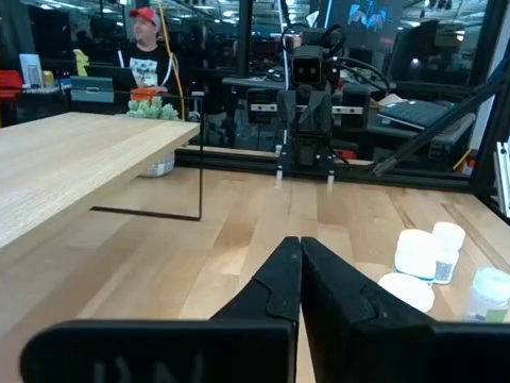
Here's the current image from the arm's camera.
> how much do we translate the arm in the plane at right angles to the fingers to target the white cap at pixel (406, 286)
Right by 4.4 inches / down by 4.9 inches
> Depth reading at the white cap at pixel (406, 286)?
11.9 inches
